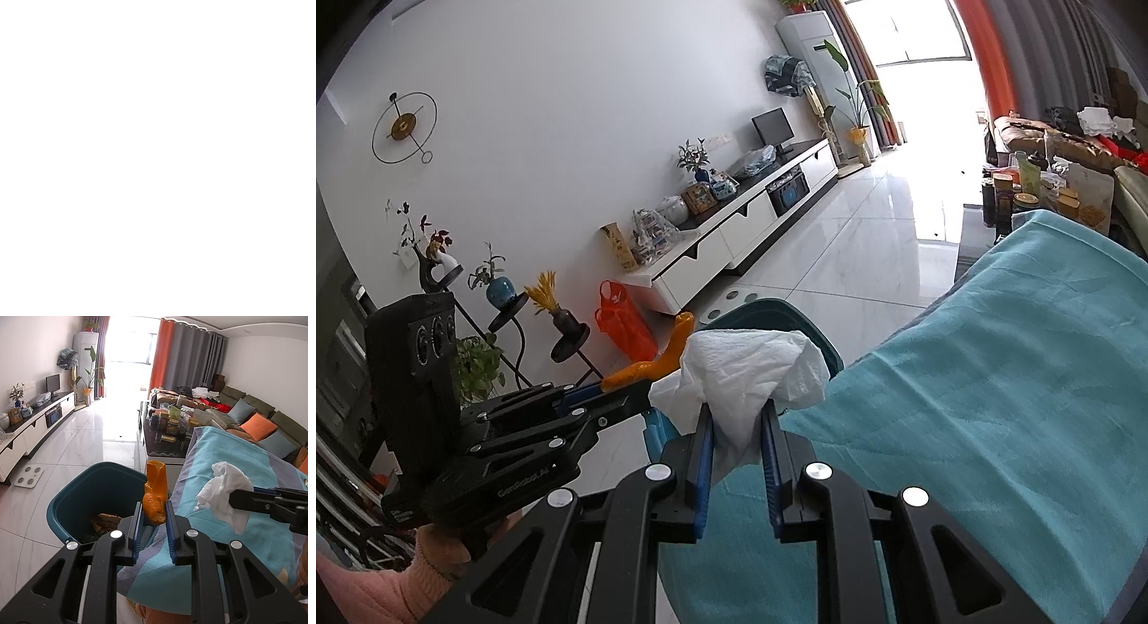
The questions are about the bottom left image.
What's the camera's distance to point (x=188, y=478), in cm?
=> 25 cm
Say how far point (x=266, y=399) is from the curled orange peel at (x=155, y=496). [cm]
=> 277 cm
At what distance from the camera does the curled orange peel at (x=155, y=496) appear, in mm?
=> 117 mm
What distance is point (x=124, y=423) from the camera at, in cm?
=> 217 cm
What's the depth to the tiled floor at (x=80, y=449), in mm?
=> 1472 mm
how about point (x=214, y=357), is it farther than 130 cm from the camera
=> yes
